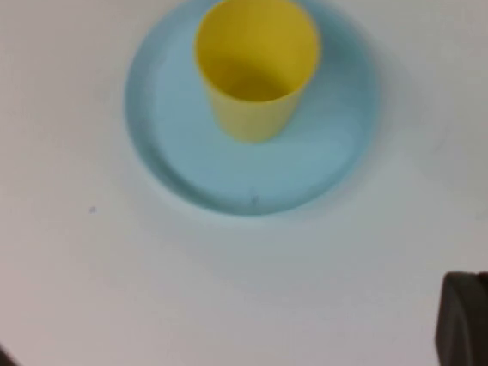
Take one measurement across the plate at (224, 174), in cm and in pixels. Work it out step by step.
Physical span ≈ 20.3 cm
Opposite edges: (125, 99), (378, 99)
Span in the image = 378 - 125 = 253 px
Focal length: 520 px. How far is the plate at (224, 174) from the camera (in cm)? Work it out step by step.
Depth = focal length × physical span / span in the image = 520 × 20.3 / 253 = 41.7 cm
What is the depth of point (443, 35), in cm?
43.9
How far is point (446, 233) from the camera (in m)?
0.393
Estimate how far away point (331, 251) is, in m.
0.389
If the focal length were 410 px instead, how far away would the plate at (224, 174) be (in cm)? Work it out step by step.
Depth = focal length × physical span / span in the image = 410 × 20.3 / 253 = 32.9 cm
